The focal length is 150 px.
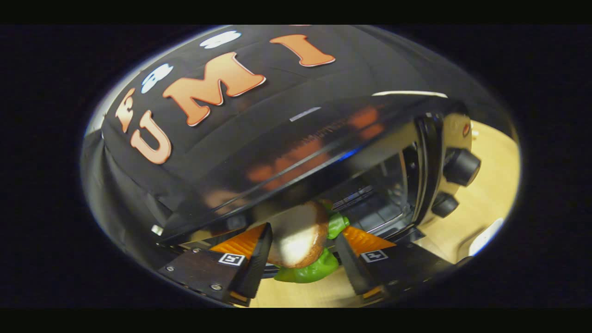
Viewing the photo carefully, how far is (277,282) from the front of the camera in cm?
19.8

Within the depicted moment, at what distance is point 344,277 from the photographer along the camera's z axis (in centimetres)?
15.9
